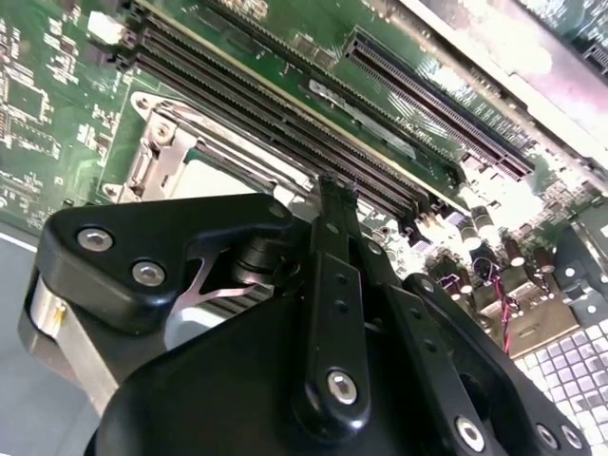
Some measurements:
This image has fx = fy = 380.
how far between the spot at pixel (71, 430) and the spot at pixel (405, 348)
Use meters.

About 0.174 meters.

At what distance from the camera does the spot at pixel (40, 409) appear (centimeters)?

About 17.2 centimeters.

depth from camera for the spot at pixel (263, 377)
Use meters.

About 0.065 meters.

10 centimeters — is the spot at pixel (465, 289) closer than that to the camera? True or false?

False.

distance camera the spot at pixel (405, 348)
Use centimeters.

About 8.0 centimeters.

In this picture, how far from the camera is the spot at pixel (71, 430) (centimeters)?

About 17.4 centimeters.

